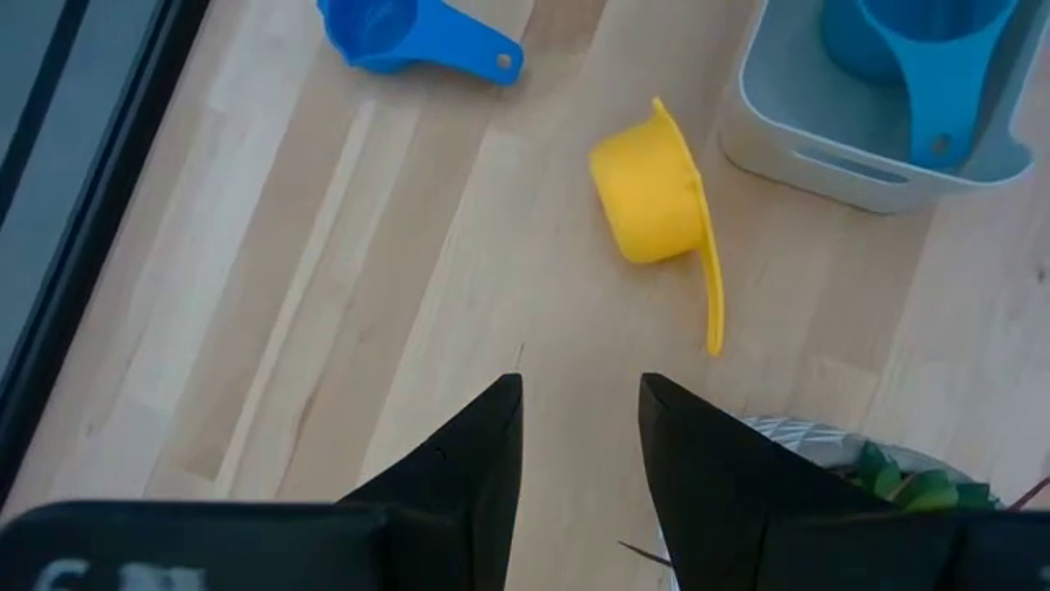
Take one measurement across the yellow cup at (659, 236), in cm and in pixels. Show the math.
Physical size ~ 5.0 cm
Edges: (621, 252), (709, 217)
Apparent size = sqrt((709 - 621)**2 + (252 - 217)**2) = 95 px
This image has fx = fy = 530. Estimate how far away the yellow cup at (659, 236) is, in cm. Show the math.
Depth = focal length * physical size / apparent size = 530 * 5.0 / 95 = 27.9 cm
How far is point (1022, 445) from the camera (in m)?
0.301
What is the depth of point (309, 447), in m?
0.350
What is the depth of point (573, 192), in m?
0.349
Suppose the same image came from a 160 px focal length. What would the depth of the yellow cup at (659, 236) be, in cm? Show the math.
Depth = focal length * physical size / apparent size = 160 * 5.0 / 95 = 8.4 cm
